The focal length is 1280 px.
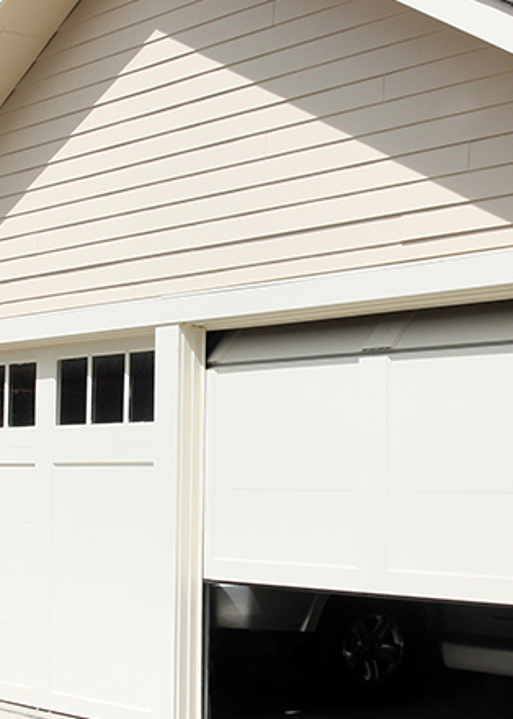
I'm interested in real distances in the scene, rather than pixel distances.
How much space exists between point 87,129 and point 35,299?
1.28 meters

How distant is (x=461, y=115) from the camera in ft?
21.7

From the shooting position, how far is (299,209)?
741 centimetres

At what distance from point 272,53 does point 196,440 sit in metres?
2.44

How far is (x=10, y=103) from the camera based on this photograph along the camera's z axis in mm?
9650

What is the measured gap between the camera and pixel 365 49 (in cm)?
713

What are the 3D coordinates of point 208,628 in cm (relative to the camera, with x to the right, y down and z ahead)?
(-30, 169, 801)

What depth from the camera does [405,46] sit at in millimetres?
6919

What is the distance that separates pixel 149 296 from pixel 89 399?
3.59ft

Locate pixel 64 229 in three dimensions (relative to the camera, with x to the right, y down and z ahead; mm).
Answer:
(-1358, -919, 9032)

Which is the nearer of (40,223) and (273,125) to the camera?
(273,125)

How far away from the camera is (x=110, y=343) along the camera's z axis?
349 inches

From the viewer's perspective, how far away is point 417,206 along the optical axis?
6769 millimetres

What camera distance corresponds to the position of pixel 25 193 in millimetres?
9417

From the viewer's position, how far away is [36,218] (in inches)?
365

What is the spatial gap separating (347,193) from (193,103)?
1532 mm

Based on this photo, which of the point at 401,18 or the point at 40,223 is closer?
the point at 401,18

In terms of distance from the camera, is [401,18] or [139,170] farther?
[139,170]

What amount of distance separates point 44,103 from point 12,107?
1.36 feet

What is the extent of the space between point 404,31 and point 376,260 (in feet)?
4.11

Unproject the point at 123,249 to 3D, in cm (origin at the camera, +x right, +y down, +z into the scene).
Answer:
(-89, -74, 854)
